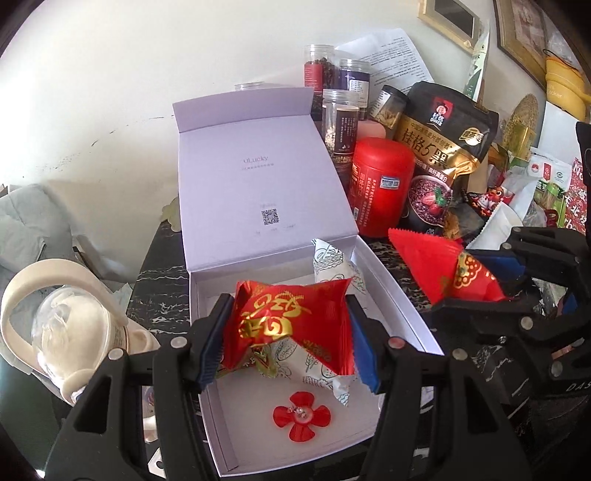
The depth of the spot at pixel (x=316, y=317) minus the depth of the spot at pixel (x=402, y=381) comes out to 4.1 centimetres.
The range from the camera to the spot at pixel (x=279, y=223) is 28.4 centimetres.
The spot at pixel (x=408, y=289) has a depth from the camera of 29.5 centimetres.
